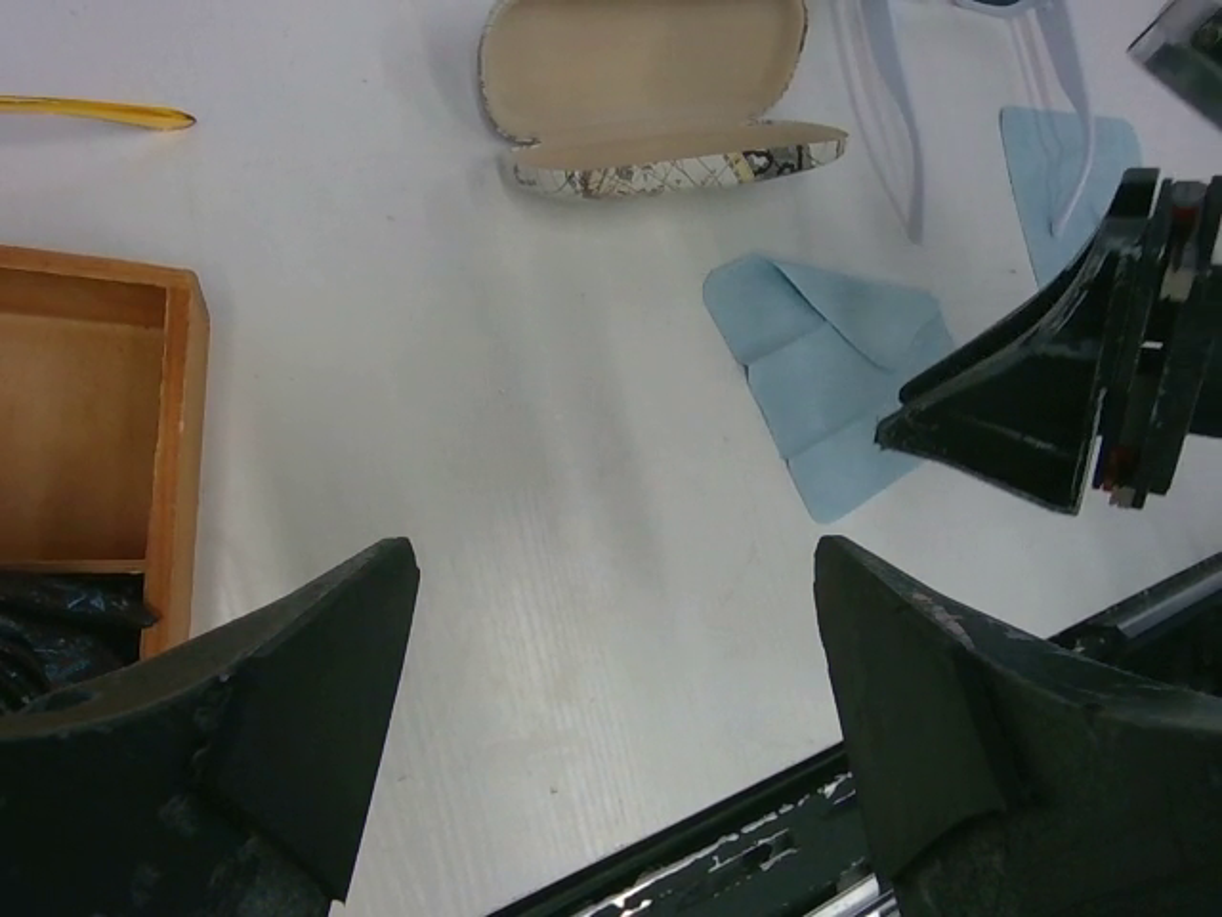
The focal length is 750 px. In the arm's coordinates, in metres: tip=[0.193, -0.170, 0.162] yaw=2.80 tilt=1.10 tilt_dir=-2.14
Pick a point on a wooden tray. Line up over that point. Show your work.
Wooden tray: pixel (104, 339)
Spot straight below the gripper: (454, 571)
Gap right in the picture ≈ -0.121 m
Gap up in the picture ≈ 0.076 m
Picture right, in the arm's axes = (cos(yaw), sin(yaw)) = (cos(2.80), sin(2.80)) = (-0.942, 0.335)
Picture up, in the arm's axes = (-sin(yaw), cos(yaw)) = (-0.335, -0.942)
Move = gap right × picture right + gap up × picture up = -0.121 × (-0.942, 0.335) + 0.076 × (-0.335, -0.942) = (0.089, -0.112) m
New position = tip + move = (0.193, -0.170) + (0.089, -0.112) = (0.282, -0.282) m
Distance to move = √(0.089² + (-0.112)²) = 0.143 m
Lined up to begin with (within 0.02 m)? 0.143 ≥ 0.02, so no
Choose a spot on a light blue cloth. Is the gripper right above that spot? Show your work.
Light blue cloth: pixel (829, 344)
Spot straight below the gripper: (454, 571)
Gap right in the picture ≈ 0.182 m
Gap up in the picture ≈ 0.113 m
Picture right, in the arm's axes = (cos(yaw), sin(yaw)) = (cos(2.80), sin(2.80)) = (-0.942, 0.335)
Picture up, in the arm's axes = (-sin(yaw), cos(yaw)) = (-0.335, -0.942)
Move = gap right × picture right + gap up × picture up = 0.182 × (-0.942, 0.335) + 0.113 × (-0.335, -0.942) = (-0.209, -0.045) m
New position = tip + move = (0.193, -0.170) + (-0.209, -0.045) = (-0.016, -0.215) m
Distance to move = √((-0.209)² + (-0.045)²) = 0.214 m
Lined up (within 0.02 m)? 0.214 ≥ 0.02, so no
